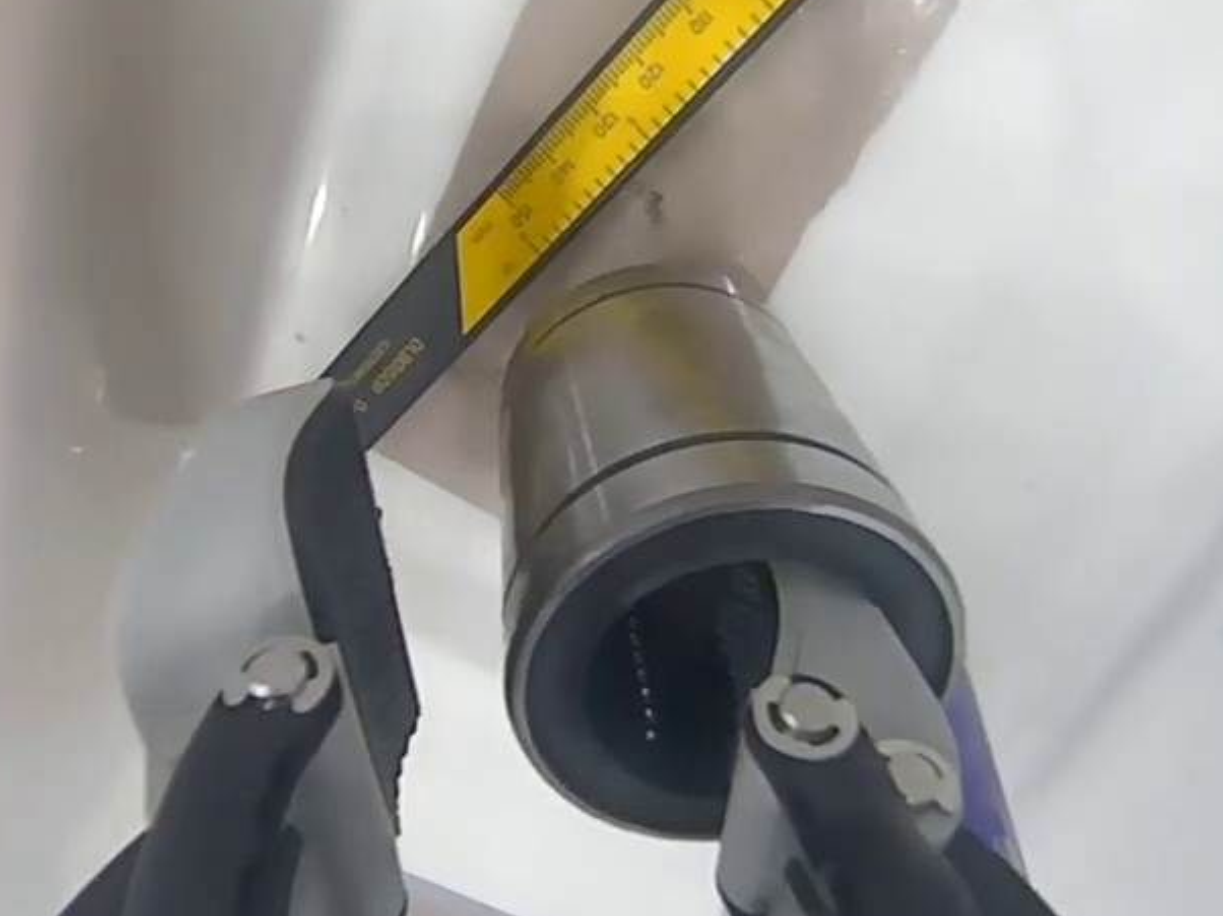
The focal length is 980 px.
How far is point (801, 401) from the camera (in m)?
0.126
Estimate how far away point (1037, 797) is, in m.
0.188
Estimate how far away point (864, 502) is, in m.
0.109
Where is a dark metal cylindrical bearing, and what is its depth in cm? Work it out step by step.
Location: (677, 453)
Edge pixels: (506, 650), (851, 432)
Apparent size = √((851 − 506)² + (650 − 432)²) = 408 px
Physical size ≈ 5.0 cm
Depth = focal length × physical size / apparent size = 980 × 5.0 / 408 = 12.0 cm
